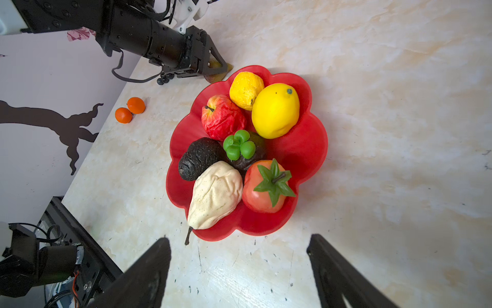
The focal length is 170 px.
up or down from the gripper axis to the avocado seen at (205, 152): down
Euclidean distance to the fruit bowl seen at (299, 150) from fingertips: 6.7 inches
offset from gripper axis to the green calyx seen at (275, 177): 1.5 inches right, 1.0 inches down
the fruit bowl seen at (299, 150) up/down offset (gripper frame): 0.8 inches down
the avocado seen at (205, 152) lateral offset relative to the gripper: 2.1 inches left
